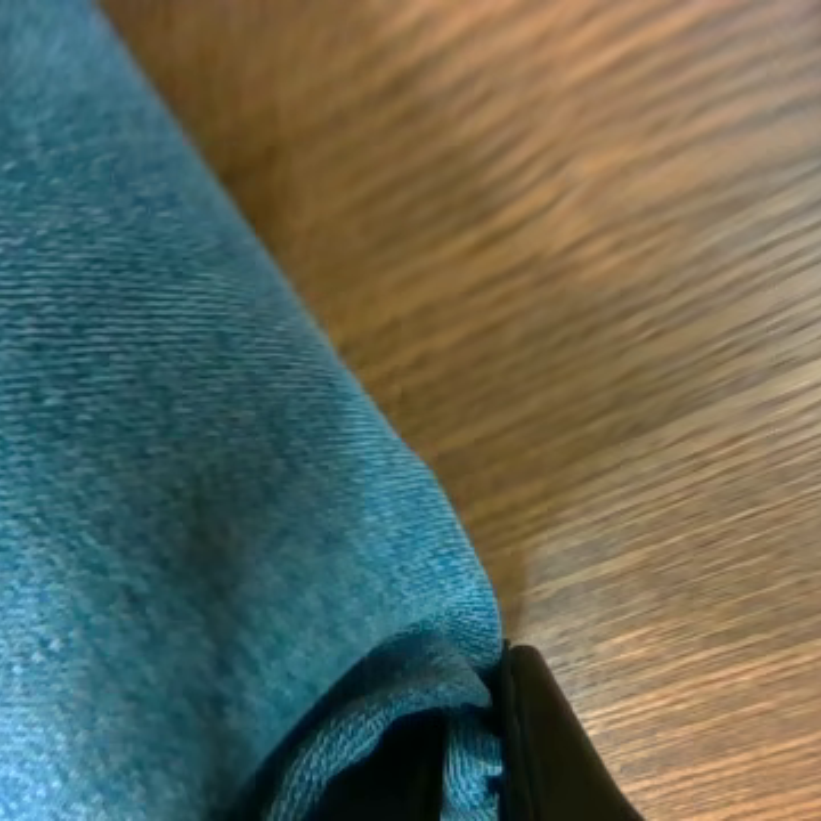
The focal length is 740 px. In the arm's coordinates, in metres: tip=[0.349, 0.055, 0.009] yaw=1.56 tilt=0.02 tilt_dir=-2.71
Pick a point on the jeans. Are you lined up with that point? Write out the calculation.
Jeans: at (117, 584)
Going straight down, the gripper lands at: (467, 621)
Gap right in the image ≈ -0.043 m
Gap up in the image ≈ 0.013 m
Image right, in the arm's axes = (cos(yaw), sin(yaw)) = (cos(1.56), sin(1.56)) = (0.011, 1.000)
Image up, in the arm's axes = (-sin(yaw), cos(yaw)) = (-1.000, 0.011)
Move = gap right · image right + gap up · image up = -0.043 · (0.011, 1.000) + 0.013 · (-1.000, 0.011) = (-0.013, -0.043) m
New position = tip + move = (0.349, 0.055) + (-0.013, -0.043) = (0.336, 0.012) m
Distance to move = √((-0.013)² + (-0.043)²) = 0.045 m
Lined up (within 0.02 m)? 0.045 ≥ 0.02, so no
